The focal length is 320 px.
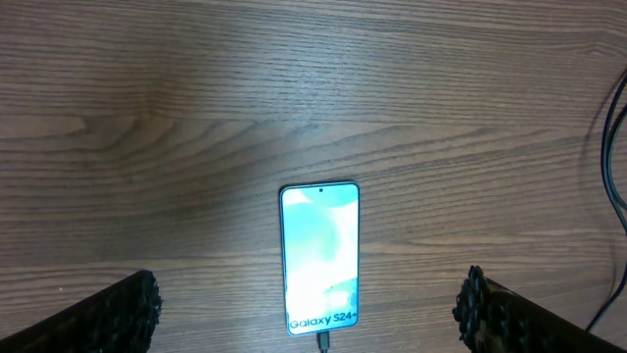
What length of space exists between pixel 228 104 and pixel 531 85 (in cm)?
30.3

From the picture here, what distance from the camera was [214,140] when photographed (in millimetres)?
270

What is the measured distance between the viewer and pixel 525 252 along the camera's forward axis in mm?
376

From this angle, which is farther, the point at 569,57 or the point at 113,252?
the point at 569,57

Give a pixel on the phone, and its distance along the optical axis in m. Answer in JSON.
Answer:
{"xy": [320, 257], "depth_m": 0.307}

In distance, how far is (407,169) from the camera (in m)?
0.315

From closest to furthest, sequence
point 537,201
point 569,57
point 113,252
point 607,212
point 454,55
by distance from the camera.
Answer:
1. point 113,252
2. point 454,55
3. point 569,57
4. point 537,201
5. point 607,212

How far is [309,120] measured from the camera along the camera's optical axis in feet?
0.929

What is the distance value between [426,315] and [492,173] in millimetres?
176

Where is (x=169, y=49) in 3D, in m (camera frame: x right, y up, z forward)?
(-0.113, 0.099, 0.247)

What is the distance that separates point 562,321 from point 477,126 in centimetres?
29.1

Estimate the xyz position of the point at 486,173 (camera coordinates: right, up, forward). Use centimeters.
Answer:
(18.3, 0.4, 33.7)

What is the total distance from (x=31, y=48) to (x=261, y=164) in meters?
0.185

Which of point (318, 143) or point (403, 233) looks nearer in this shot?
point (318, 143)

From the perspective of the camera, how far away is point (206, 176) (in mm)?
275

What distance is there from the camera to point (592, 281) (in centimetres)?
41.3

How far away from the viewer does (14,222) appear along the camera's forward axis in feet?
0.823

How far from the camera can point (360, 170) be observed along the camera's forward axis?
0.304 m
